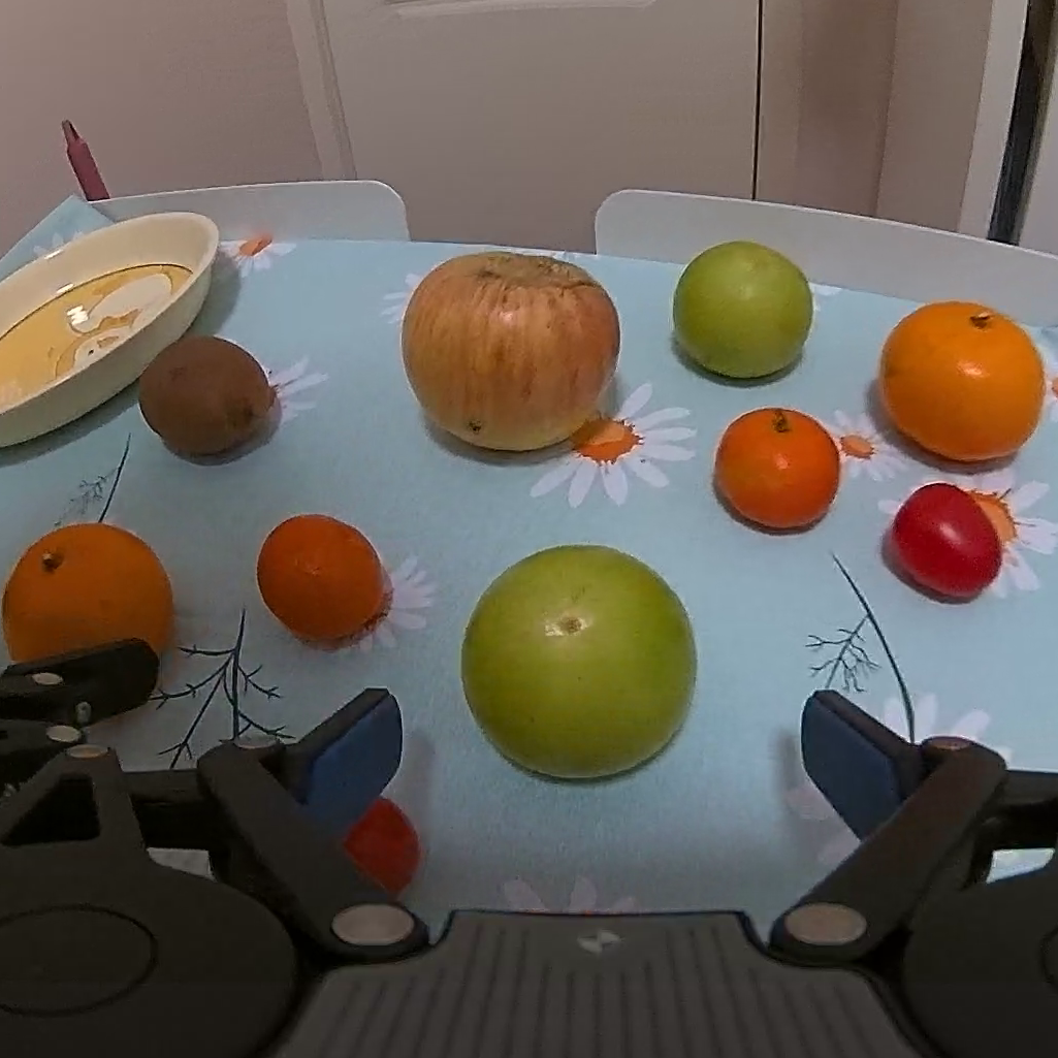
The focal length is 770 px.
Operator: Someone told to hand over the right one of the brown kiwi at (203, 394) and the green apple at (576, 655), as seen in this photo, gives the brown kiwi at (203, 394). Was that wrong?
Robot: Yes.
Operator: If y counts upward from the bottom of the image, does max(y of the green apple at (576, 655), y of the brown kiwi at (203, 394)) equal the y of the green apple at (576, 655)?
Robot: No.
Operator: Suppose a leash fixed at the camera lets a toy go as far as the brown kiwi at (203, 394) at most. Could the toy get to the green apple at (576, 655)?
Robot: Yes.
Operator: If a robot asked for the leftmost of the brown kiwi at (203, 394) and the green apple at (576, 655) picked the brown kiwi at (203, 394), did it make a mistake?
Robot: No.
